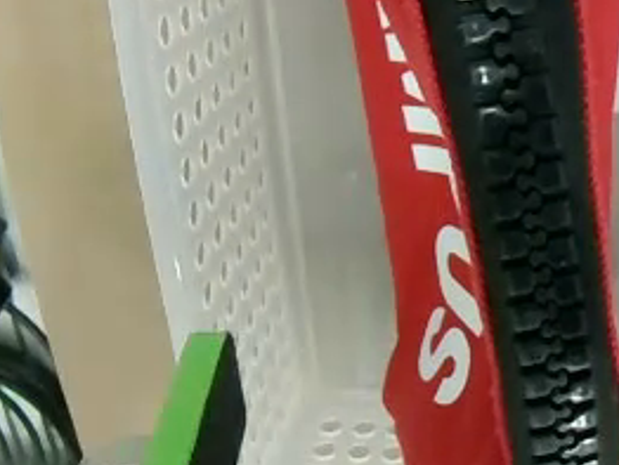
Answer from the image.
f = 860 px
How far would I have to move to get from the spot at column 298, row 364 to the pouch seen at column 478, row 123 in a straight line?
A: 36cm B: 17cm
B

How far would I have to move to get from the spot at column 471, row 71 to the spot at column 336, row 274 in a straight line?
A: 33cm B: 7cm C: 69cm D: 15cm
D

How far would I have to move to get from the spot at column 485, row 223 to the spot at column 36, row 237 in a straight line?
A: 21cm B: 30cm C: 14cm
A

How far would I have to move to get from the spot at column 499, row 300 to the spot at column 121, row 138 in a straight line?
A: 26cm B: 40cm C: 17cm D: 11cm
C

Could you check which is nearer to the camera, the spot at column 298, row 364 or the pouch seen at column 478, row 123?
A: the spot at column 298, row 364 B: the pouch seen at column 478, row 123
B

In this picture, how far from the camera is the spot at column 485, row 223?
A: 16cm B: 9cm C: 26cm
A

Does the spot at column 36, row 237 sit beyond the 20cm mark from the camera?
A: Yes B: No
A

